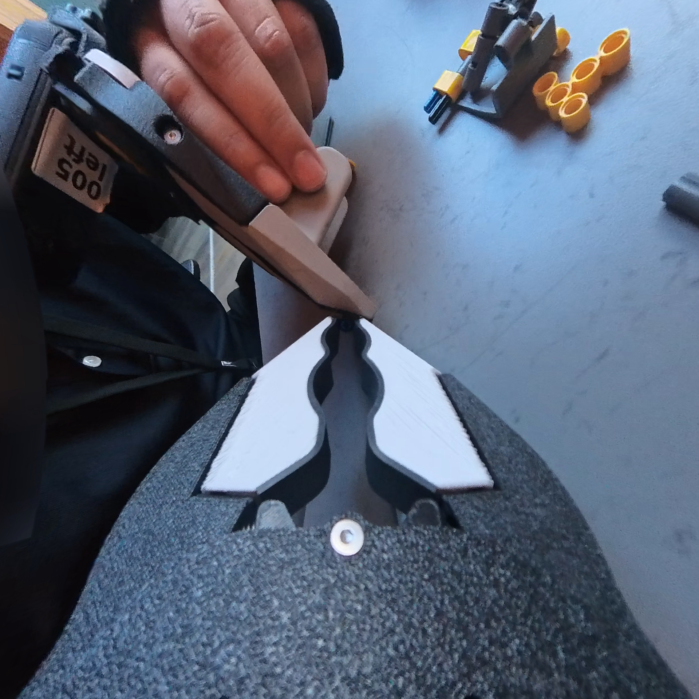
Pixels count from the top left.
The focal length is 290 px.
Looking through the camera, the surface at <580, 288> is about 3.7 inches away.
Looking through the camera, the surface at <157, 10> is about 4.4 inches away.
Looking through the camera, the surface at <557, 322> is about 3.8 inches away.
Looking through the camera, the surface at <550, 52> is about 4.2 inches away.
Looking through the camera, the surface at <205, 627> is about 1.6 inches away.
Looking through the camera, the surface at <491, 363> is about 4.4 inches away.
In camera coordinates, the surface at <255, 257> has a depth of 6.4 inches.
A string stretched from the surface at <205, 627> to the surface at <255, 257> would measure 6.0 inches.
